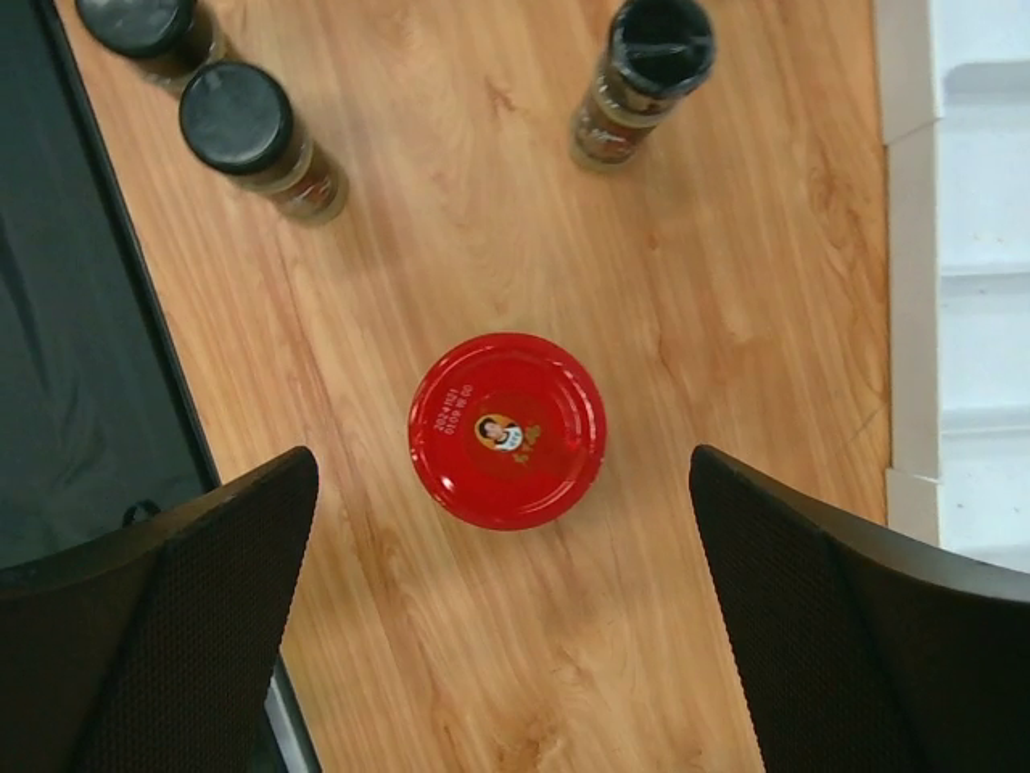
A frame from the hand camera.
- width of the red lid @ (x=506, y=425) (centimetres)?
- About 6.4 cm
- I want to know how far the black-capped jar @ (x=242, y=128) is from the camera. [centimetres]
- About 22.1 cm
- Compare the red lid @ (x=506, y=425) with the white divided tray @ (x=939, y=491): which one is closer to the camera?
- The red lid
